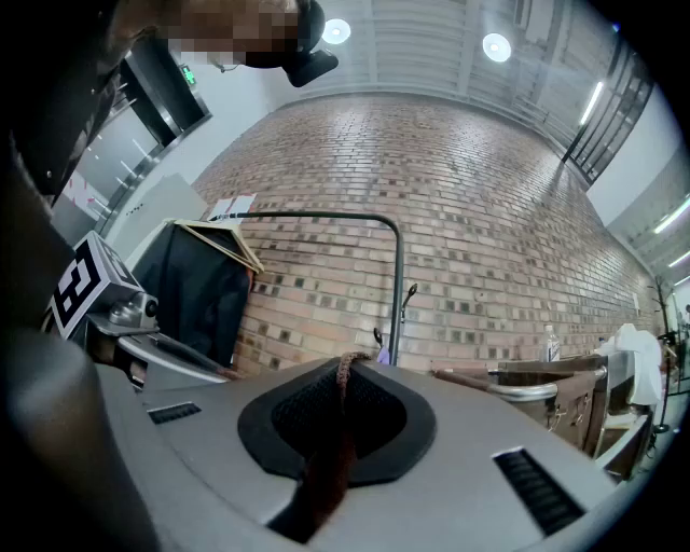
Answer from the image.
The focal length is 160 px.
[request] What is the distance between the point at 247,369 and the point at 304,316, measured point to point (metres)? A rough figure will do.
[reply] about 0.36 metres
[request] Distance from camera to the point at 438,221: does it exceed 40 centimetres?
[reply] yes
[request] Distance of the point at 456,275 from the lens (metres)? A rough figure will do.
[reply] about 0.65 metres
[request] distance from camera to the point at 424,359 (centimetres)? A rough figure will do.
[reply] about 54 centimetres
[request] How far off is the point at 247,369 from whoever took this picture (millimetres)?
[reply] about 597 millimetres
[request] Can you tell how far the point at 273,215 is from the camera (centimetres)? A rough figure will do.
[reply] about 65 centimetres
